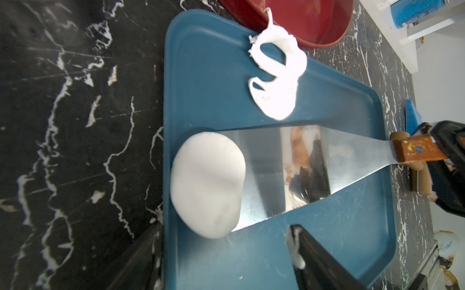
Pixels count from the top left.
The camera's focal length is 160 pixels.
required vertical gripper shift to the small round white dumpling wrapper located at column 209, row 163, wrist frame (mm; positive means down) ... -23
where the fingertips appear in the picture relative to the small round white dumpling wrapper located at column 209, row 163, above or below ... below
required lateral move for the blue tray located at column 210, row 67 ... left
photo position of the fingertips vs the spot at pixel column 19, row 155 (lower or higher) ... lower
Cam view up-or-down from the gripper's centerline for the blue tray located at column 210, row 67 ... up
